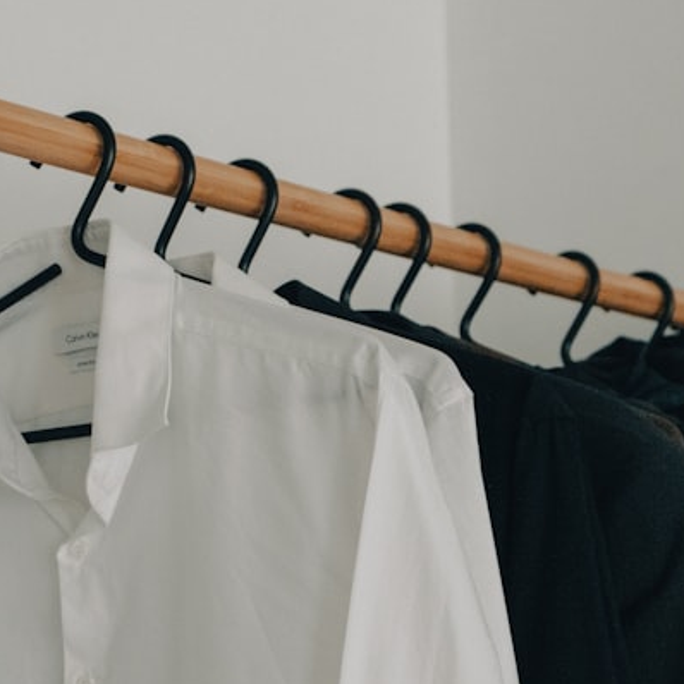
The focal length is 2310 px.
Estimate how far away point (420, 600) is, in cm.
125.6
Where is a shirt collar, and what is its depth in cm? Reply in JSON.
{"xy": [116, 372], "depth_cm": 133.7}
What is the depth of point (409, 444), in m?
1.273
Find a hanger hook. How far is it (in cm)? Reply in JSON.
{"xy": [97, 186], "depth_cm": 134.1}
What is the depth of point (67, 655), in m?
1.364
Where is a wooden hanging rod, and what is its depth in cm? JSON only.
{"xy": [246, 189], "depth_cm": 142.7}
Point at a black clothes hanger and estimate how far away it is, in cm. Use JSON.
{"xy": [55, 268], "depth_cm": 144.7}
